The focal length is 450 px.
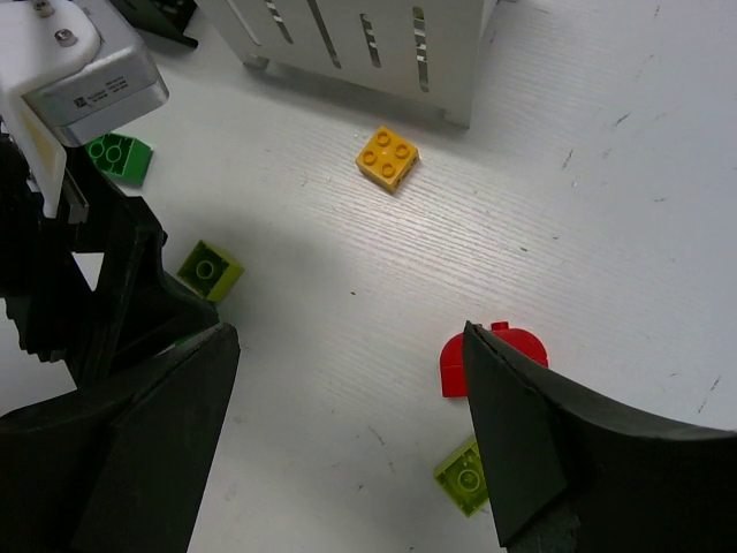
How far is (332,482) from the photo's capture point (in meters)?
0.312

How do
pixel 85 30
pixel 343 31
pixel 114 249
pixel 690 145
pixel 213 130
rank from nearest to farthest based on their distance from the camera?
pixel 85 30 < pixel 114 249 < pixel 343 31 < pixel 690 145 < pixel 213 130

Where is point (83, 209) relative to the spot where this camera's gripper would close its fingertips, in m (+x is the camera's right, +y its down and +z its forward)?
(-0.108, -0.046, 0.030)

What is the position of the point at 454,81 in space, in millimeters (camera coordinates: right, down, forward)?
(51, -120, 267)

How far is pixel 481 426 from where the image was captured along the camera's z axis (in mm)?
124

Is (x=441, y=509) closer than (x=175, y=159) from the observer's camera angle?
Yes

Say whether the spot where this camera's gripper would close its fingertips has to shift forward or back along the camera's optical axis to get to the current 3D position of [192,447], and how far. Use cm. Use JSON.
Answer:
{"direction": "back", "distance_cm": 3.8}

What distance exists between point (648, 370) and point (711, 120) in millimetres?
169

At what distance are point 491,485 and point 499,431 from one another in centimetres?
1.8

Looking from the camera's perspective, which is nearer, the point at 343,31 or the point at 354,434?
the point at 343,31

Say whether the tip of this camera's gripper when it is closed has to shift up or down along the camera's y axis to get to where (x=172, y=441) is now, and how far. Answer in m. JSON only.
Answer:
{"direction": "down", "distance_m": 0.019}

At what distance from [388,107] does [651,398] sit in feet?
0.869

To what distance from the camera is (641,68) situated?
0.995ft

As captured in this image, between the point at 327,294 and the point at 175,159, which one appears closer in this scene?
the point at 327,294

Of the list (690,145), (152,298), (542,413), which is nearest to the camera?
(542,413)

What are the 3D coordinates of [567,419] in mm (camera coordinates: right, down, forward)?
(33, 23, 75)

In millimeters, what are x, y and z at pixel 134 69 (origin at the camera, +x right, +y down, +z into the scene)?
(-79, -72, 150)

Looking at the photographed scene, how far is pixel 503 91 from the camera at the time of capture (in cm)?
31.8

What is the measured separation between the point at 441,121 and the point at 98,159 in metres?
0.264

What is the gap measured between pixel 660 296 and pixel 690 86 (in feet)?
0.466

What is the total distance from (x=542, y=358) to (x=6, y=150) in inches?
11.06

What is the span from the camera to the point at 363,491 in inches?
12.13

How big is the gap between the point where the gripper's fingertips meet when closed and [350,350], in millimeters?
173

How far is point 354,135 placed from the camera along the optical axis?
0.334m

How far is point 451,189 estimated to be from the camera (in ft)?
1.043

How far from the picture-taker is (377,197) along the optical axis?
1.072 ft

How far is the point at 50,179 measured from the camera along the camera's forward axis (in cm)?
15.9
